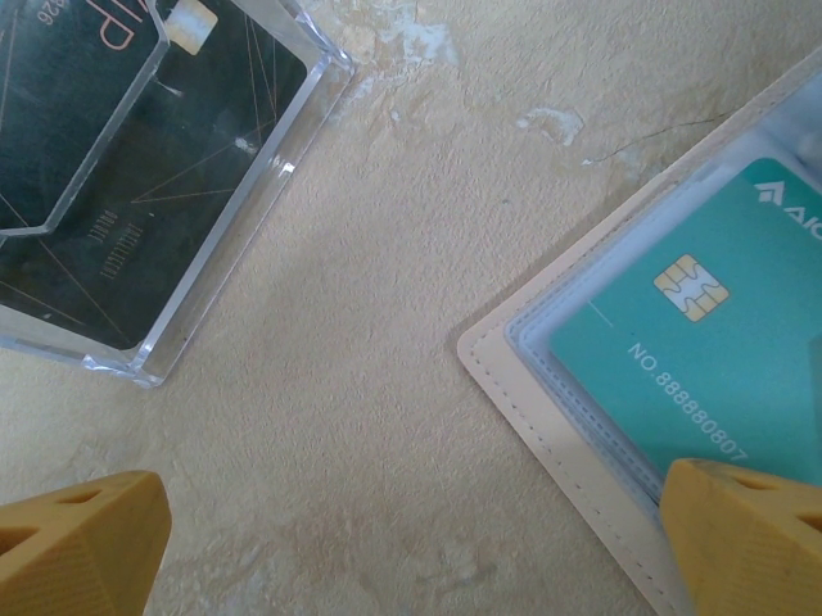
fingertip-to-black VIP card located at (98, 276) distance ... 0.089 meters
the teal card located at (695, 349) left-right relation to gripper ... Right
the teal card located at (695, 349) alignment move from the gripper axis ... Right 0.054 meters, up 0.023 meters
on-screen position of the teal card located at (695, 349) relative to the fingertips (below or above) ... Above
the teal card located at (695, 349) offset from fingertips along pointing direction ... 0.012 meters
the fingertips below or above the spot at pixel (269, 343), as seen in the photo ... Below
